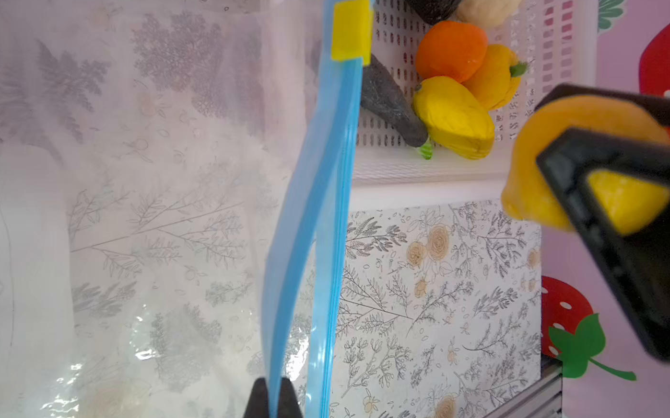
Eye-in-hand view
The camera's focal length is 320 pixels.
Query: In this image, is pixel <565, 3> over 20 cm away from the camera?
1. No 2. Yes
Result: 2.
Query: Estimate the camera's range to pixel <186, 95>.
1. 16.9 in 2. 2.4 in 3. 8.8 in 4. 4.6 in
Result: 3.
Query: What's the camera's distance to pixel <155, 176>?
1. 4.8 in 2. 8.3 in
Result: 2.
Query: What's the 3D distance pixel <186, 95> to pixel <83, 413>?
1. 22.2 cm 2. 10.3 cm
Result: 1.
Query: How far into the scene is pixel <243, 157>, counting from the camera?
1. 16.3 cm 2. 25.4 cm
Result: 2.
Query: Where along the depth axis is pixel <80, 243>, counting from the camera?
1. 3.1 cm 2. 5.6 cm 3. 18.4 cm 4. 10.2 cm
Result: 3.
